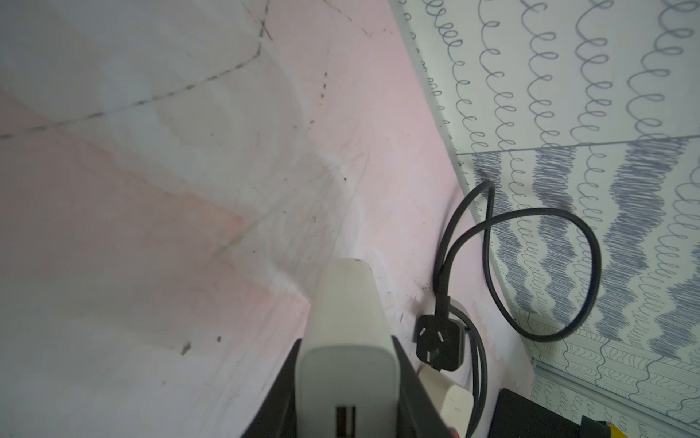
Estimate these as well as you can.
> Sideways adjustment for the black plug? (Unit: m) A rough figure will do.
right 0.07
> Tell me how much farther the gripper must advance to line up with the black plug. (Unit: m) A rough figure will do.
0.07
